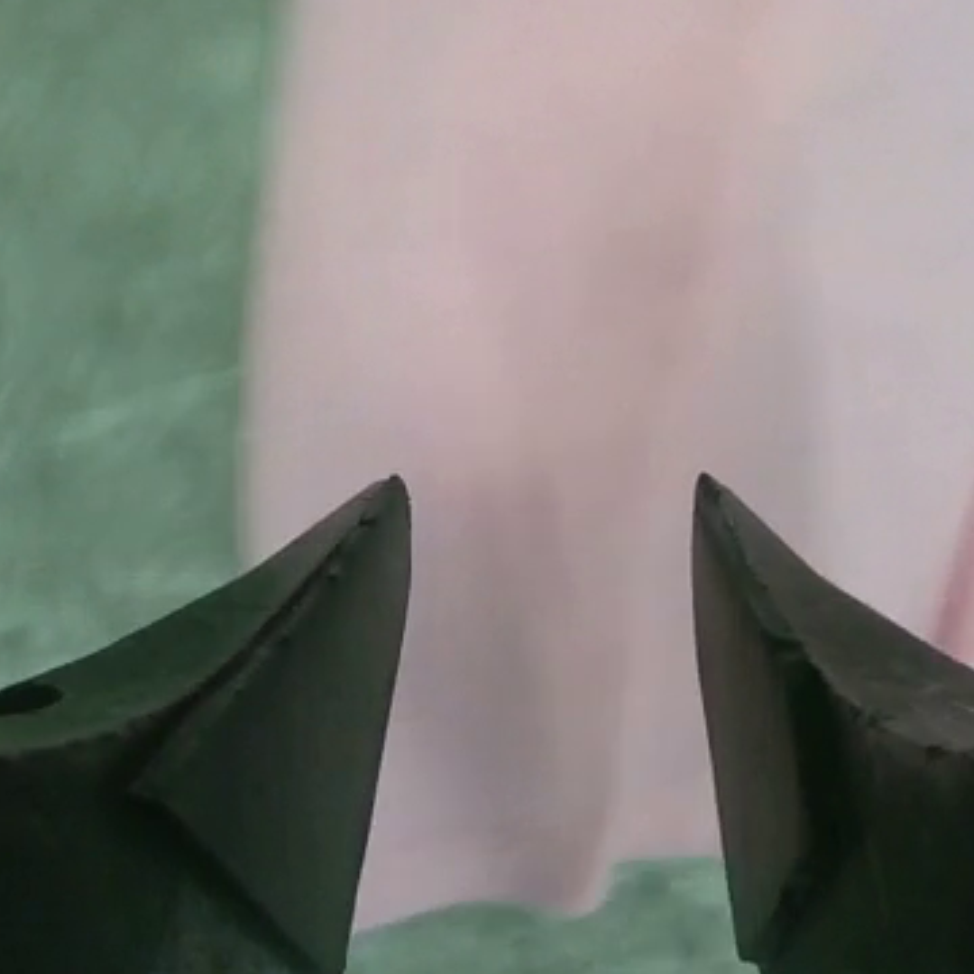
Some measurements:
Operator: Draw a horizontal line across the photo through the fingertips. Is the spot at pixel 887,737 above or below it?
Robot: below
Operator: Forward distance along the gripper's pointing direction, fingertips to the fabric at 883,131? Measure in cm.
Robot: 10.1
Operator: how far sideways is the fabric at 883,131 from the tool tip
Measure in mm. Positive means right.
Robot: 67
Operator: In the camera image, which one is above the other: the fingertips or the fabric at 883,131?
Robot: the fabric at 883,131
